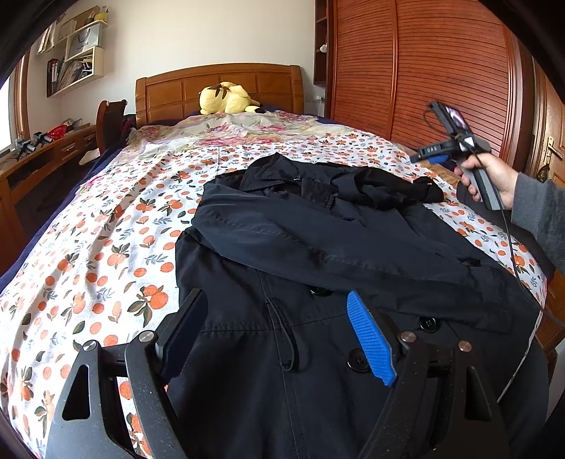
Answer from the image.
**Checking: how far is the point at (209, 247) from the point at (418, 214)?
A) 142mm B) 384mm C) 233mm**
B

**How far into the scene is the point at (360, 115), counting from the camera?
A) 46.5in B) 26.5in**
A

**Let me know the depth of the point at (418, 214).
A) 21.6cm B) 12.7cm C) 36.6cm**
C

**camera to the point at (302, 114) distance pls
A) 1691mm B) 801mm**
A

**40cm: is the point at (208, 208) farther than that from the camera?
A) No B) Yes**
A

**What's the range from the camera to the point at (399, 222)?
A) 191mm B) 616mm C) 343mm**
C

